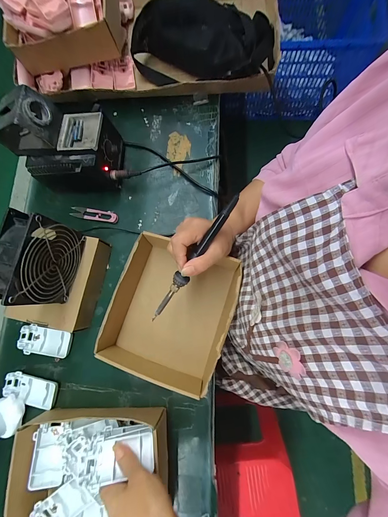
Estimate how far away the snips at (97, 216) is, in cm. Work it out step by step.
Opposite edges: (70, 212), (118, 219)
Physical span ~ 9.7 cm
Span in pixels = sqrt((118 - 70)**2 + (219 - 212)**2) = 49 px
Focal length ~ 230 px
Distance = focal length * physical span / span in pixels = 230 * 9.7 / 49 = 45.5 cm
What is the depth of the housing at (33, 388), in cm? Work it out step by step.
Opposite edges: (4, 382), (56, 398)
Physical span ~ 9.6 cm
Span in pixels = sqrt((56 - 4)**2 + (398 - 382)**2) = 54 px
Distance = focal length * physical span / span in pixels = 230 * 9.6 / 54 = 40.9 cm
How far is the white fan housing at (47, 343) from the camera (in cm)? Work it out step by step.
Opposite edges: (18, 336), (70, 349)
Physical span ~ 9.8 cm
Span in pixels = sqrt((70 - 18)**2 + (349 - 336)**2) = 54 px
Distance = focal length * physical span / span in pixels = 230 * 9.8 / 54 = 41.7 cm
